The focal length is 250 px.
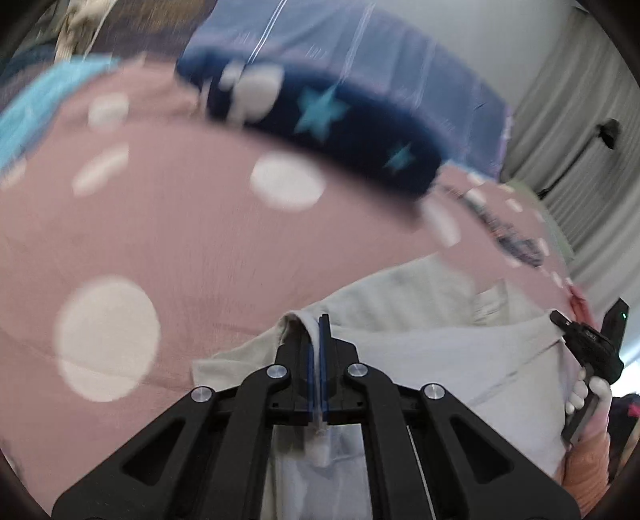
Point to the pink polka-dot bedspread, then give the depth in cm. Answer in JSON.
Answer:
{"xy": [180, 240], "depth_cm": 13.7}

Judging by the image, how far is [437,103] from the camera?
75.8cm

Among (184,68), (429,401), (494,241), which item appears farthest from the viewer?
(494,241)

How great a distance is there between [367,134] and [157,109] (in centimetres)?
30.3

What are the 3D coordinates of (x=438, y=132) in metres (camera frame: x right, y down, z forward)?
(0.486, -0.513, 0.804)

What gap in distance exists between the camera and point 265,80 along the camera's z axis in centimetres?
20.2

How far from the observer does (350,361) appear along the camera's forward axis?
88mm

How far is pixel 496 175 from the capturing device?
95.7 cm

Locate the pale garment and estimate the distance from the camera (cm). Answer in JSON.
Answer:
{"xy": [420, 352], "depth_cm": 14.6}

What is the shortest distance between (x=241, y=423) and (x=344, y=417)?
0.104ft

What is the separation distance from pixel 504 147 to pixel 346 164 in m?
1.272

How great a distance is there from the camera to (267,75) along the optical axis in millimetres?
202

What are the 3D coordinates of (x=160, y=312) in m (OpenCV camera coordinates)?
(-0.081, 0.027, 0.107)

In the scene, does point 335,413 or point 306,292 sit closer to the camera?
point 335,413

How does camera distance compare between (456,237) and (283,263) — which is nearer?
(283,263)

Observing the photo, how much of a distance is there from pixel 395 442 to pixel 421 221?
0.802 ft

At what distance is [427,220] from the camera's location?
0.860 ft

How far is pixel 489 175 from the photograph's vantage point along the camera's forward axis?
3.100 ft

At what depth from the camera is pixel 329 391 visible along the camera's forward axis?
7.2 cm
